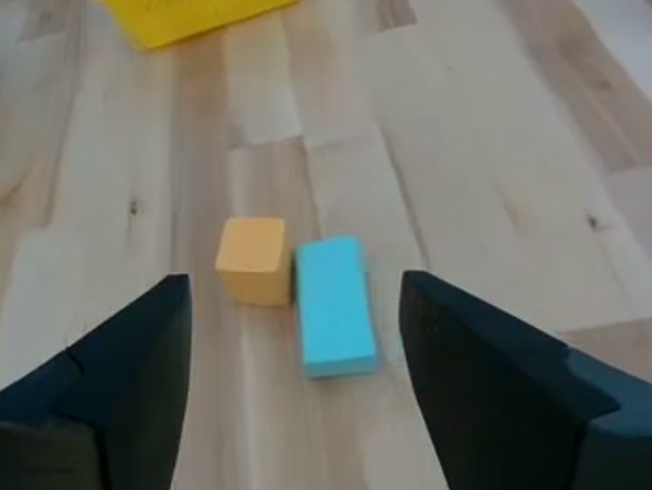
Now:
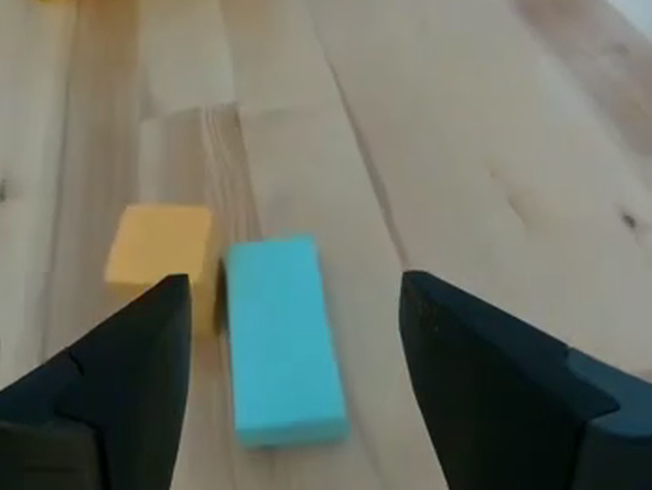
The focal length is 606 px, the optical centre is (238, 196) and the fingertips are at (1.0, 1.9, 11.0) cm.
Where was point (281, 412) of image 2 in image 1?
[334, 353]
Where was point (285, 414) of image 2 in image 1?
[336, 355]
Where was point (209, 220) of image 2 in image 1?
[283, 228]
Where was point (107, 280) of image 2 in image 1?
[217, 272]
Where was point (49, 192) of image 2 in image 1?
[166, 207]
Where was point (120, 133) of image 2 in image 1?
[214, 161]
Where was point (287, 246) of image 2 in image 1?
[339, 245]
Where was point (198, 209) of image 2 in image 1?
[275, 220]
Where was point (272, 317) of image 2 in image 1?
[328, 293]
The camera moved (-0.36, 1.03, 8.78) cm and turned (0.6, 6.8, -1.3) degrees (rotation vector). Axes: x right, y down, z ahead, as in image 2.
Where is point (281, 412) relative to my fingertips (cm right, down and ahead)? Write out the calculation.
Same point in image 1: (334, 353)
Lens distortion: small
With the camera's turn undone = (334, 353) rotated by (-0.6, -6.8, 1.3) degrees = (258, 359)
Parallax in y = 359 − 412 = -53 px
Pixels from centre = 359 − 196 = 163 px
Depth = (focal length × move down − pixels from centre × move ahead) / parallax = (606 × 1.03 − 163 × 8.78) / (-53) = (624.18 − 1431.14) / (-53) = -806.96 / (-53) = 15.2 cm
Right of the camera = (x − centre x) × depth / focal length = (281 − 238) × 15.2 / 606 = 1.1 cm
Down from the camera = (y − centre y) × depth / focal length = (412 − 196) × 15.2 / 606 = 5.4 cm
From the fingertips = (right, down, depth) − fingertips = (1.1, 5.4, 15.2) − (1.0, 1.9, 11.0) = (0.1, 3.5, 4.2) cm
If I closed now, would that point be between the fingertips? no
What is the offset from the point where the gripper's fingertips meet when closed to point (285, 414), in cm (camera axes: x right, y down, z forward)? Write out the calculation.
Same point in image 1: (336, 355)
Lens distortion: small
With the camera's turn undone = (336, 355) rotated by (-0.6, -6.8, 1.3) degrees = (260, 361)
Parallax in y = 361 − 414 = -53 px
Pixels from centre = 361 − 196 = 165 px
Depth = (focal length × move down − pixels from centre × move ahead) / parallax = (606 × 1.03 − 165 × 8.78) / (-53) = (624.18 − 1448.7) / (-53) = -824.52 / (-53) = 15.6 cm
Right of the camera = (x − centre x) × depth / focal length = (285 − 238) × 15.6 / 606 = 1.2 cm
Down from the camera = (y − centre y) × depth / focal length = (414 − 196) × 15.6 / 606 = 5.6 cm
From the fingertips = (right, down, depth) − fingertips = (1.2, 5.6, 15.6) − (1.0, 1.9, 11.0) = (0.2, 3.7, 4.6) cm
If I closed now, would that point be between the fingertips? no
